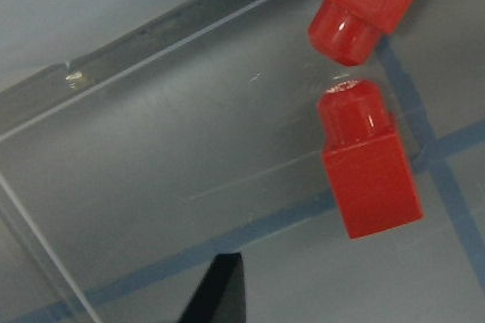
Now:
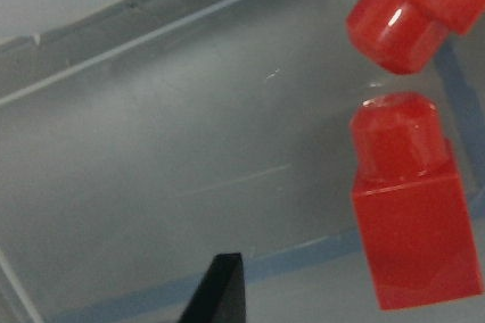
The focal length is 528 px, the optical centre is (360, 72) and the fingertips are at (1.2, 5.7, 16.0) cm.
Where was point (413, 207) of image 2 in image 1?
[367, 160]
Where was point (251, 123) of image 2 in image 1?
[242, 114]
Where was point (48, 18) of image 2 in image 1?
[76, 49]
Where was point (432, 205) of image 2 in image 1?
[379, 156]
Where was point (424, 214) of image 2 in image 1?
[375, 164]
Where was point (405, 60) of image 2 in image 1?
[353, 55]
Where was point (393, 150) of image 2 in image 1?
[349, 120]
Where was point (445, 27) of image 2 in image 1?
[378, 29]
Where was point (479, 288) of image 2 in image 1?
[419, 213]
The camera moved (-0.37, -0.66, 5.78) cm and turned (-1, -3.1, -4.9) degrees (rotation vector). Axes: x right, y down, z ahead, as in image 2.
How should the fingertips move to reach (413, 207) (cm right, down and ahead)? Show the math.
Same point in image 1: (367, 160)
Lens distortion: small
With the camera's turn undone = (367, 160) rotated by (1, 3.1, 4.9) degrees = (388, 152)
Disparity in y = 152 − 207 = -55 px
Pixels from centre = 152 − 72 = 80 px
Depth = (focal length × move down − pixels from centre × move ahead) ÷ disparity = (528 × (-0.66) − 80 × 5.78) ÷ (-55) = (-348.48 − 462.4) ÷ (-55) = -810.88 ÷ (-55) = 14.7 cm
Right of the camera = (x − centre x) × depth ÷ focal length = (413 − 360) × 14.7 ÷ 528 = 1.5 cm
Down from the camera = (y − centre y) × depth ÷ focal length = (207 − 72) × 14.7 ÷ 528 = 3.8 cm
Offset = (right, down, depth) − fingertips = (1.5, 3.8, 14.7) − (1.2, 5.7, 16.0) = (0.3, -1.9, -1.3) cm
Between the fingers? no
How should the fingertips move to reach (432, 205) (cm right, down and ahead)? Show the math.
Same point in image 1: (379, 156)
Lens distortion: small
With the camera's turn undone = (379, 156) rotated by (1, 3.1, 4.9) degrees = (401, 149)
Disparity in y = 149 − 205 = -56 px
Pixels from centre = 149 − 72 = 77 px
Depth = (focal length × move down − pixels from centre × move ahead) ÷ disparity = (528 × (-0.66) − 77 × 5.78) ÷ (-56) = (-348.48 − 445.06) ÷ (-56) = -793.54 ÷ (-56) = 14.2 cm
Right of the camera = (x − centre x) × depth ÷ focal length = (432 − 360) × 14.2 ÷ 528 = 1.9 cm
Down from the camera = (y − centre y) × depth ÷ focal length = (205 − 72) × 14.2 ÷ 528 = 3.6 cm
Offset = (right, down, depth) − fingertips = (1.9, 3.6, 14.2) − (1.2, 5.7, 16.0) = (0.7, -2.1, -1.8) cm
Between the fingers? no
